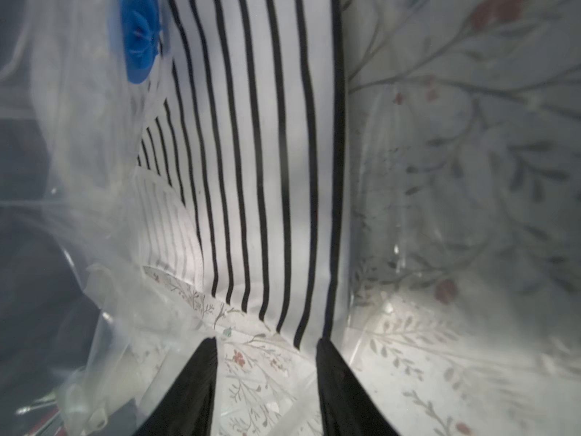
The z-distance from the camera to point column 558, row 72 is 75 millimetres.
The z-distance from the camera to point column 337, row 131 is 114 millimetres.
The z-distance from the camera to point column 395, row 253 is 113 millimetres.
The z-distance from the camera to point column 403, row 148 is 101 millimetres.
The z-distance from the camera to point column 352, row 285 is 130 millimetres.
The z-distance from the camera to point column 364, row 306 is 128 millimetres.
